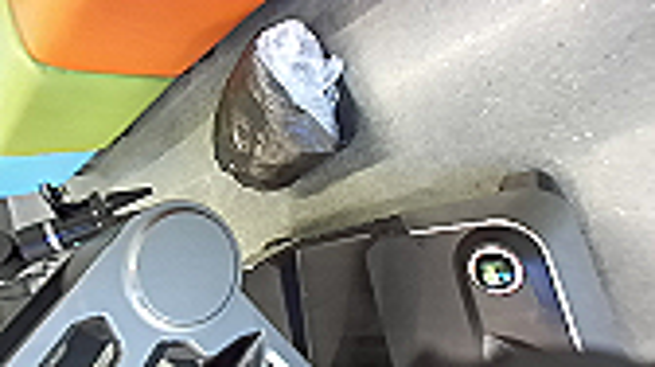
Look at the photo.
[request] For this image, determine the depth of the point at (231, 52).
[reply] 1.012 metres.
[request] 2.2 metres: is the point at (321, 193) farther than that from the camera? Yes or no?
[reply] No.
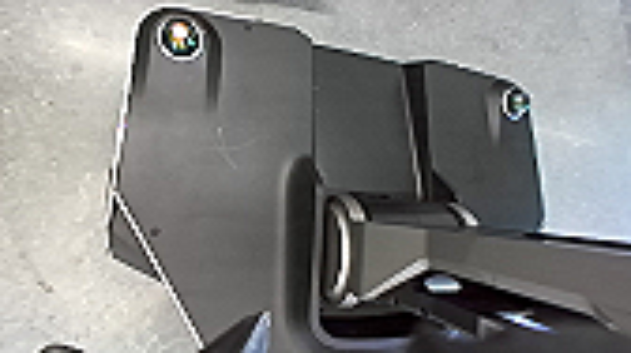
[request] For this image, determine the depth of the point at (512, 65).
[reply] 1.017 metres.
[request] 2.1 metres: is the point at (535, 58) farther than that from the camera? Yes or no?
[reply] No.
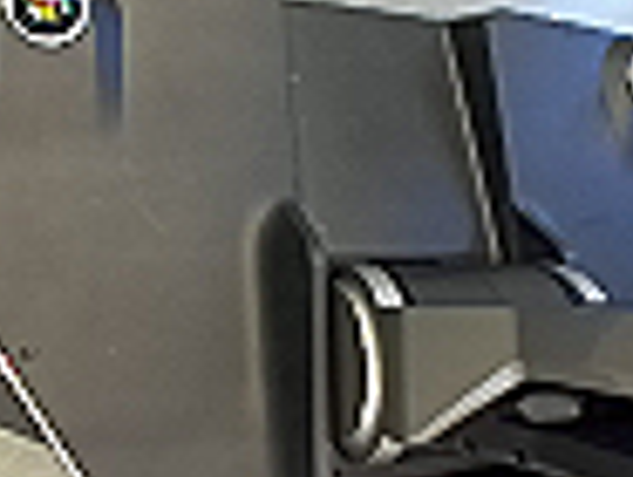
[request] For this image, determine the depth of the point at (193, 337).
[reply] 0.405 metres.
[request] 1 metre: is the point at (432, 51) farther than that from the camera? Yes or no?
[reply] No.
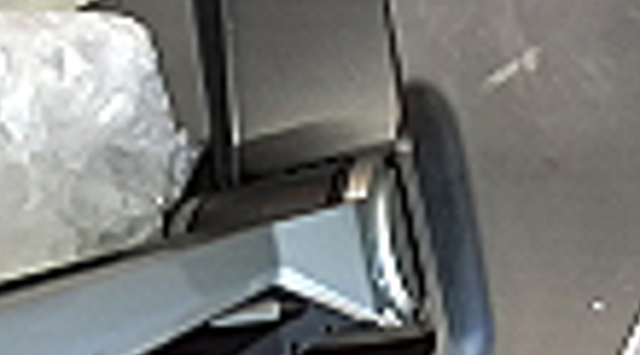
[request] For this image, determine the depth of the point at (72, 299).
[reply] 0.160 metres.
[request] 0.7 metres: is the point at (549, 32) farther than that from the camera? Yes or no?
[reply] No.
